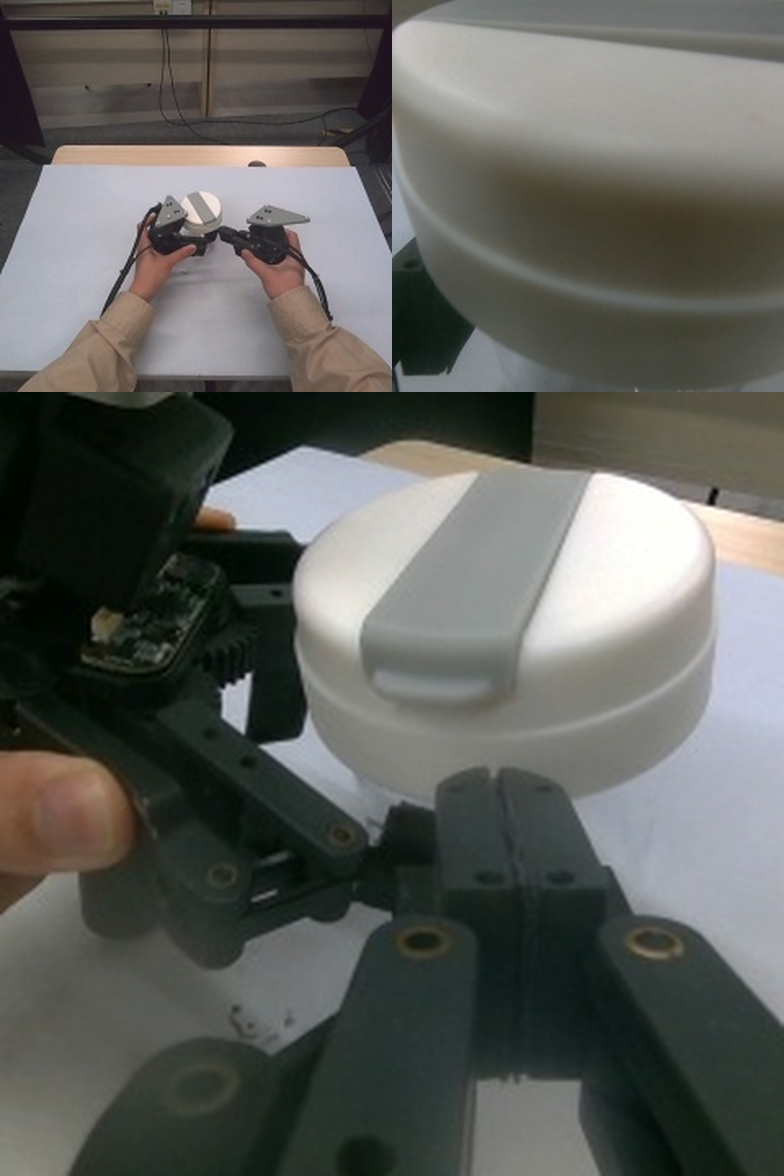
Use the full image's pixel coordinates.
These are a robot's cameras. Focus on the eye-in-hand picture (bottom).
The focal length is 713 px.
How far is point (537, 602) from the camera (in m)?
0.12
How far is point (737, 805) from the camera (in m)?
0.23
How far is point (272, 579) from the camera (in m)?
0.18
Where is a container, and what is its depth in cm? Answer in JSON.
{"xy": [508, 622], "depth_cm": 11.0}
